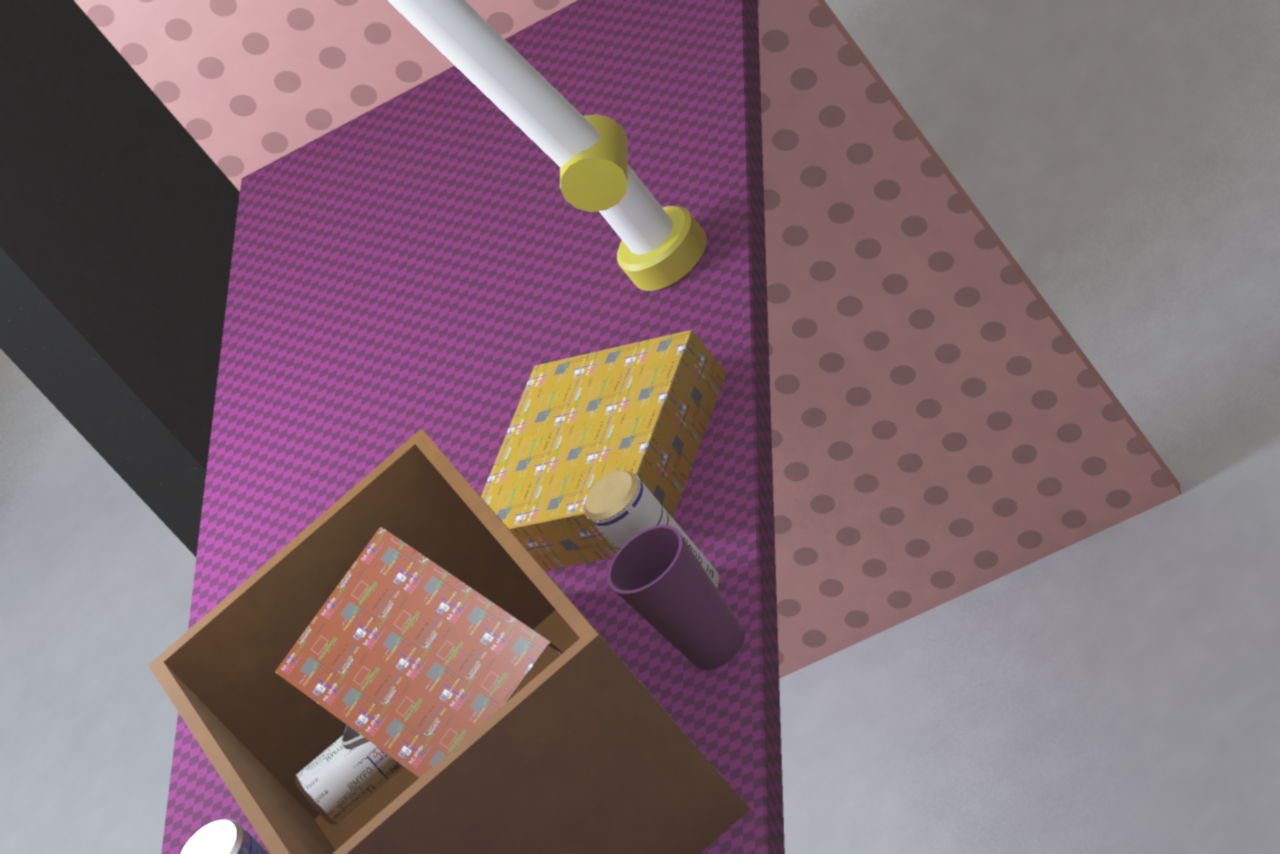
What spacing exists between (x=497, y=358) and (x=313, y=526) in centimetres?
48.8

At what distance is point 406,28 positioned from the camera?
4.52 metres

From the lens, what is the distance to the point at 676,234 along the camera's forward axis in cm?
403.1

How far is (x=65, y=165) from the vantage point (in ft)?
16.64

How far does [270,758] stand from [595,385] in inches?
17.42

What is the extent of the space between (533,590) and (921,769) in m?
1.17

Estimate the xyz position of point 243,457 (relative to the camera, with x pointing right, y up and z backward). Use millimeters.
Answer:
(-381, -29, -4263)

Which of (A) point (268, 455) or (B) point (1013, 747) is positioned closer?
(A) point (268, 455)

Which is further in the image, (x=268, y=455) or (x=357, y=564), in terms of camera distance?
(x=268, y=455)

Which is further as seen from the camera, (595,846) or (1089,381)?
(1089,381)

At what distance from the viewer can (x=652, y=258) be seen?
4026 millimetres

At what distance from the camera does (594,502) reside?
3634mm

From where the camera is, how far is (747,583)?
367.5cm

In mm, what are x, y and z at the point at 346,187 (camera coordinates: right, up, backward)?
(-298, 243, -4507)

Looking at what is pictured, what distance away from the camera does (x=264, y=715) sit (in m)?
3.73

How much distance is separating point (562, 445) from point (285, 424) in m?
0.49

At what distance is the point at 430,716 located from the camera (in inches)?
136.52
